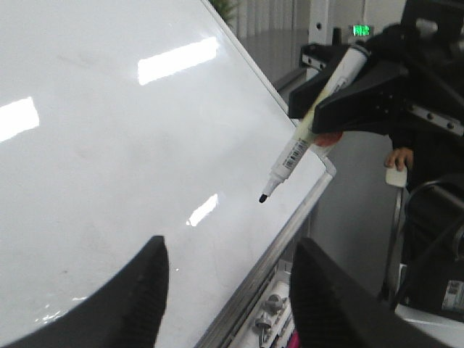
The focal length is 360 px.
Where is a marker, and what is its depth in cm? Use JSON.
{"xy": [353, 61], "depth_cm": 25.6}
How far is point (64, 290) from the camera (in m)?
0.279
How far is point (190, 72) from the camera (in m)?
0.502
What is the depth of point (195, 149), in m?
0.442
